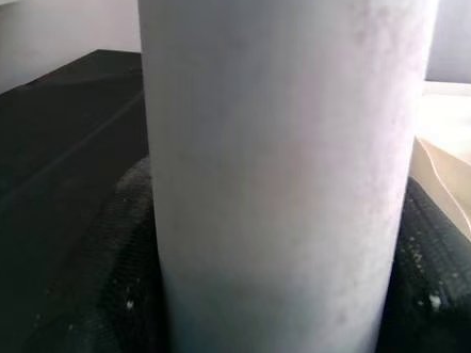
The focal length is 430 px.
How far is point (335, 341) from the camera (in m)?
0.058
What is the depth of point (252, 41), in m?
0.050
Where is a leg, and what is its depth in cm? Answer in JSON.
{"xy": [282, 113], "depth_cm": 5.0}
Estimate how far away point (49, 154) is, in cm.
48.3
